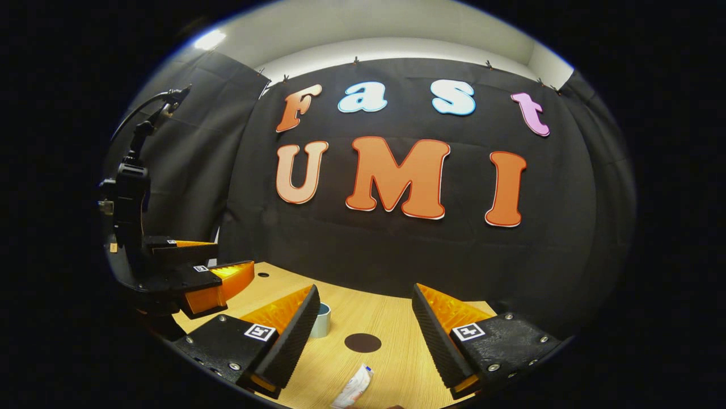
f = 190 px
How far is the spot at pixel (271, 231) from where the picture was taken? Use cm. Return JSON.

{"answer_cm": 80.0}

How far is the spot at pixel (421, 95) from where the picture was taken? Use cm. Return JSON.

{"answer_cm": 61.5}

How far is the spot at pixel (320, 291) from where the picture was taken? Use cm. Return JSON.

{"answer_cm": 63.5}

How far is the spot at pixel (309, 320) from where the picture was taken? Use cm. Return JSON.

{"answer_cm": 10.6}

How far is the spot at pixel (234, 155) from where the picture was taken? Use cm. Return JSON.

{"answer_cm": 78.0}

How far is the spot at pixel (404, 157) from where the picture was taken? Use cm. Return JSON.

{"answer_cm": 61.6}

